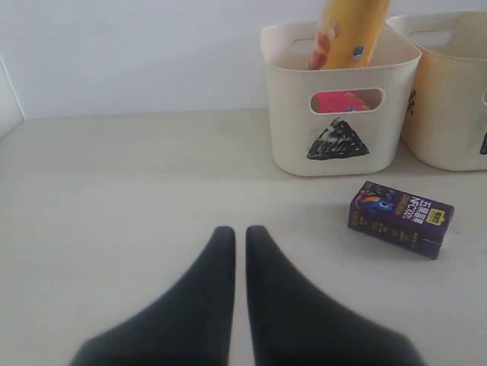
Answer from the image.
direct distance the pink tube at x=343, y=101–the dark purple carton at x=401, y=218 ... 16.3 cm
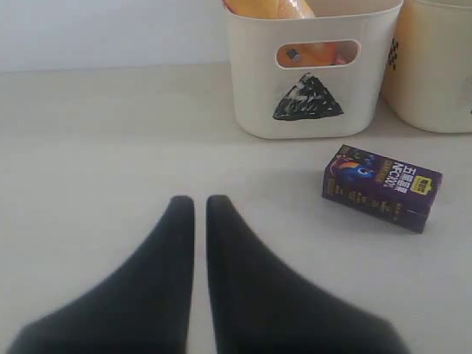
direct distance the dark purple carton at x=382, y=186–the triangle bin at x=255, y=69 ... 16.6 cm
